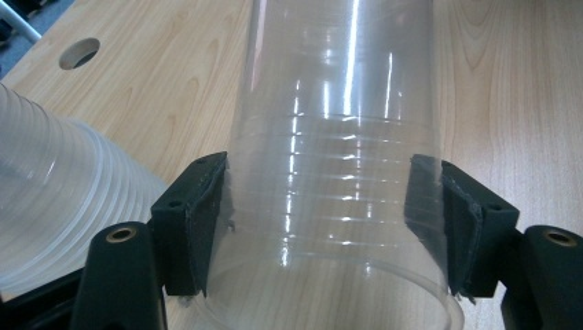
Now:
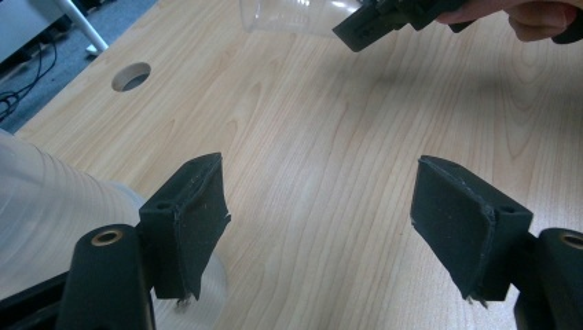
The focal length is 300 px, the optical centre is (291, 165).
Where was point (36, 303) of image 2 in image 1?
on the gripper
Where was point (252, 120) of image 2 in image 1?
[213, 74]
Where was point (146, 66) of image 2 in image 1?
[94, 42]
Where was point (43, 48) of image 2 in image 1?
out of view
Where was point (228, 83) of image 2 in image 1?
[184, 43]
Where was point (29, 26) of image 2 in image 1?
out of view
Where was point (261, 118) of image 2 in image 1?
[223, 72]
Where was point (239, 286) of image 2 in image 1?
hidden
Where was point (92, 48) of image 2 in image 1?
hidden
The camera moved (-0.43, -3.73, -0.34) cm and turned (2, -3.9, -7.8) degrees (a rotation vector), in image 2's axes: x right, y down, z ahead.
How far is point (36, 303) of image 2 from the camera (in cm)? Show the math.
Same point in image 1: it moves with the camera, so can't triangulate
Estimated depth ≈ 5.9 cm
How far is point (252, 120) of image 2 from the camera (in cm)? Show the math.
Same point in image 1: (213, 74)
Lens distortion: small
Without the rotation = (213, 74) rotated by (-2, 3.9, 7.8) degrees = (247, 78)
Parallax in y = 78 - 120 = -42 px
Pixels from centre = 78 - 165 = -87 px
Depth = (focal length · move down - pixels from centre · move ahead) / parallax = (300 · (-3.73) - (-87) · (-0.34)) / (-42) = (-1119 - 29.58) / (-42) = -1148.58 / (-42) = 27.3 cm
